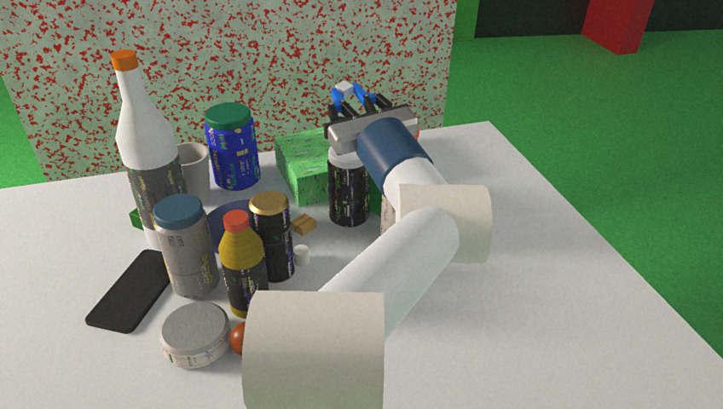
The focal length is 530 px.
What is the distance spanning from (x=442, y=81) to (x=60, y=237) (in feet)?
3.07

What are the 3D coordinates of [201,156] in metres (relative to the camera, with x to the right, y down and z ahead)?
(-0.273, -0.082, 0.910)

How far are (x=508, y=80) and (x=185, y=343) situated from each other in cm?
251.0

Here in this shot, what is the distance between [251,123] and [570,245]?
55.9cm

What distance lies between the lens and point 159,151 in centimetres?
72.8

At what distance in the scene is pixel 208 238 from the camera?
2.330 ft

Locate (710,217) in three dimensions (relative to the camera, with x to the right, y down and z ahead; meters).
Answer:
(1.244, 0.047, 1.897)

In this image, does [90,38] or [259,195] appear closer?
[259,195]

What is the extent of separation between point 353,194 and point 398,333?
23.2 cm

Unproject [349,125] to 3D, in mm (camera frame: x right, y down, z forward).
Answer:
(-13, -92, 619)

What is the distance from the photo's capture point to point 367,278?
0.39m

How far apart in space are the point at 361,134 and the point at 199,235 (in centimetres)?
25.7

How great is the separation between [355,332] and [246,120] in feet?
2.07

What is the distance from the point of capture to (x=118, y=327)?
0.69 m

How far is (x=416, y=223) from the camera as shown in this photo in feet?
1.53

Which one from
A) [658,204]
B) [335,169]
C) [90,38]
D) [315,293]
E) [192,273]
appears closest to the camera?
[315,293]

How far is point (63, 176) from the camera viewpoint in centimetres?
123.0

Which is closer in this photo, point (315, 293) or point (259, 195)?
point (315, 293)

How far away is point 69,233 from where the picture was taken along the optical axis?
33.71 inches

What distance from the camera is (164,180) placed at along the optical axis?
755mm

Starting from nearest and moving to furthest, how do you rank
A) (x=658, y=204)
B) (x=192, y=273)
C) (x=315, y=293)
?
(x=315, y=293) < (x=192, y=273) < (x=658, y=204)

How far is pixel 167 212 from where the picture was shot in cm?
67.5

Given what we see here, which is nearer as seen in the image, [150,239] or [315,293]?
[315,293]
